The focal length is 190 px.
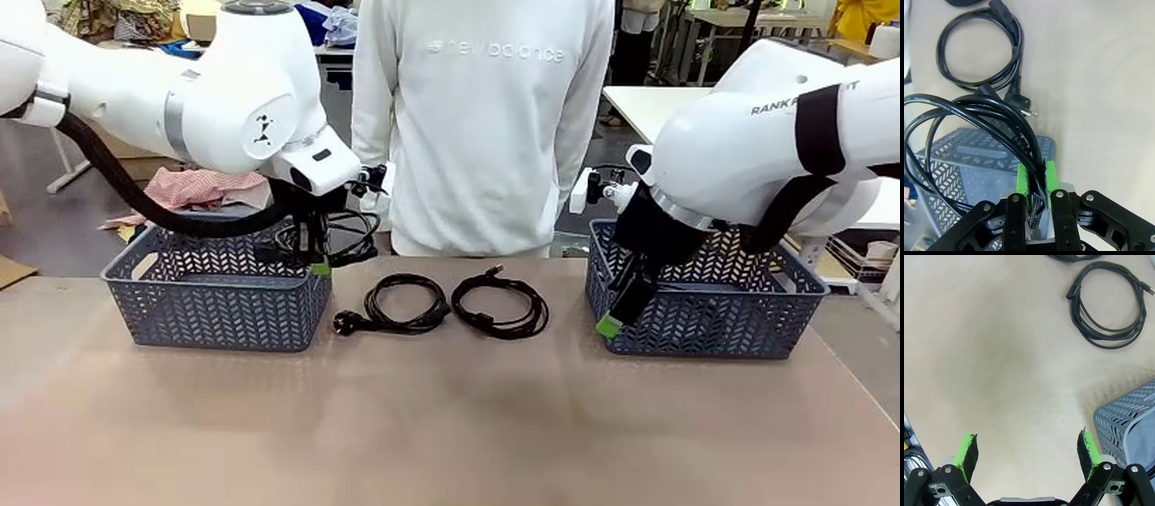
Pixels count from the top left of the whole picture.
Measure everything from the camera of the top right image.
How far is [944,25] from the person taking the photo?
28.6 centimetres

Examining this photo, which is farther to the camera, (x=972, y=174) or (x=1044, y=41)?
(x=972, y=174)

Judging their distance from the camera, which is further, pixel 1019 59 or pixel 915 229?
pixel 915 229

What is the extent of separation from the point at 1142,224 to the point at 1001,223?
7.6cm

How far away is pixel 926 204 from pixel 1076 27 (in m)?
0.377

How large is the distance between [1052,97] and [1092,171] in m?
0.152

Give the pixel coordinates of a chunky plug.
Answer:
(1016, 100)

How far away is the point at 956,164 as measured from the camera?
8.87 inches

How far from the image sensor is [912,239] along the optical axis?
2524 mm

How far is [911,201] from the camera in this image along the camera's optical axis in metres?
2.051

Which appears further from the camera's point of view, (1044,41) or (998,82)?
(998,82)

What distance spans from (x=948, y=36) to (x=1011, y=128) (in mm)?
258

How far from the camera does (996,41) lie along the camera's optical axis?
27.9 cm

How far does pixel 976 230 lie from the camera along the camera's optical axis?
85mm

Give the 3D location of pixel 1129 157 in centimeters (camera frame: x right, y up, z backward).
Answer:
(17.4, -5.5, -29.6)

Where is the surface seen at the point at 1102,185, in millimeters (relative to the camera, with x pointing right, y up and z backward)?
(136, -114, -329)

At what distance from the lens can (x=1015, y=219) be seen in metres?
0.087

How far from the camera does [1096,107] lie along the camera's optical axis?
0.281 meters
